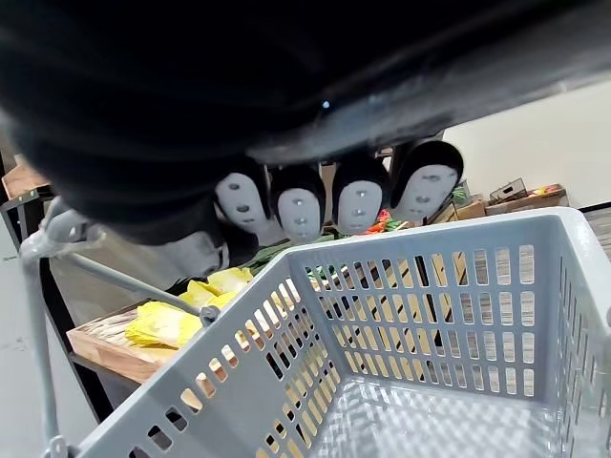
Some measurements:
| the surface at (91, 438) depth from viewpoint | 18.5 cm |
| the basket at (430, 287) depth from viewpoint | 28.8 cm |
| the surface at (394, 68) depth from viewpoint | 5.3 cm |
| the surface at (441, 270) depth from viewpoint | 26.4 cm |
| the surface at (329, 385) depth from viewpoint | 34.6 cm |
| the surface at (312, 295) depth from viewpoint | 33.7 cm |
